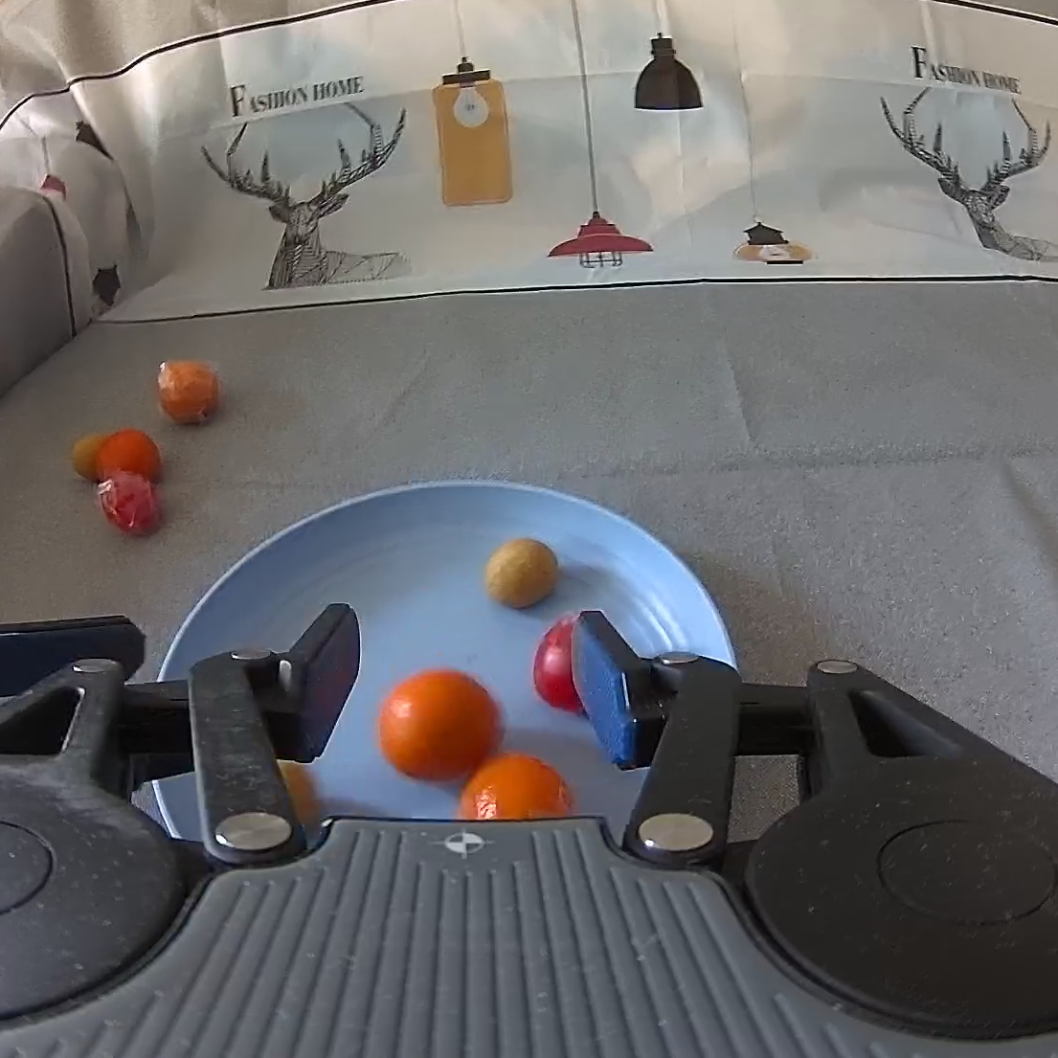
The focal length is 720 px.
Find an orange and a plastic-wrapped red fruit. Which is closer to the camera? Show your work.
Orange: pixel (438, 723), depth ≈ 21.1 cm
Plastic-wrapped red fruit: pixel (129, 502), depth ≈ 33.6 cm
Depths: 21.1 < 33.6
Closer to the camera: orange
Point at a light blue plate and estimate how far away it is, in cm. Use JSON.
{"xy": [401, 554], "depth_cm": 30.0}
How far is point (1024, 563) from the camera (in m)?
0.246
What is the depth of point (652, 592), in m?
0.257
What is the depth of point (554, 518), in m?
0.289
